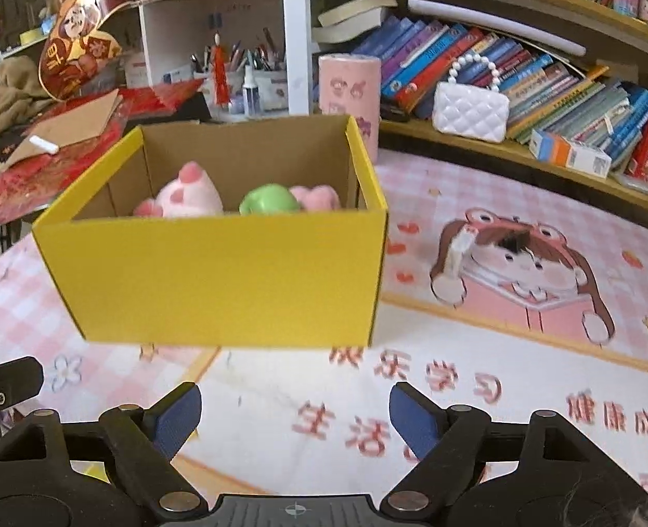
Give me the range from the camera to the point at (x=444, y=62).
58.6 cm
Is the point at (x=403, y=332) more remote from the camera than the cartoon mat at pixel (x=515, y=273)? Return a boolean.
False
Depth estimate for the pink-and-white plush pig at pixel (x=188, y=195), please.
33.2 cm
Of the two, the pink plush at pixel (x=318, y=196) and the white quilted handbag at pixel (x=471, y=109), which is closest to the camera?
The pink plush
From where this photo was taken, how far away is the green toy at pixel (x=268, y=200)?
32.7 cm
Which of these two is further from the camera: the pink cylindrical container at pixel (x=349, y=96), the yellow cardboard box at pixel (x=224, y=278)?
The pink cylindrical container
